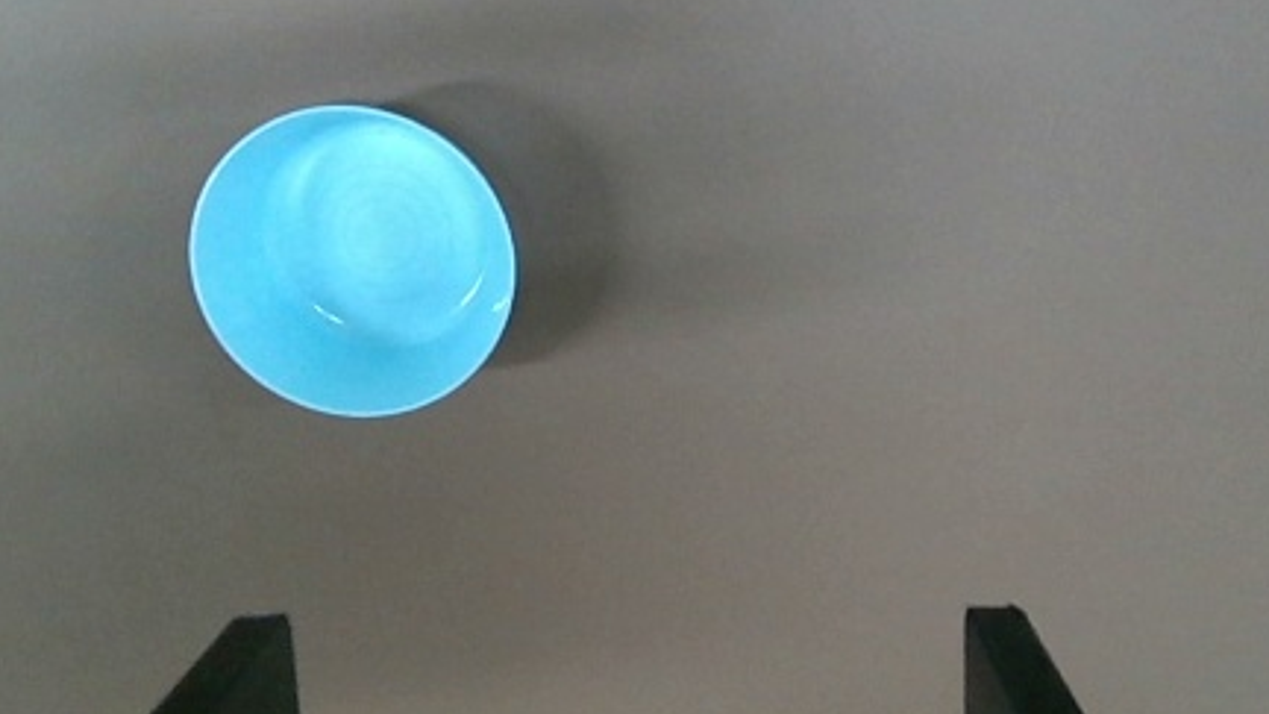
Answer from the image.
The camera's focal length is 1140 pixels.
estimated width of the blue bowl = 11.9 centimetres.
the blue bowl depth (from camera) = 45.9 centimetres.
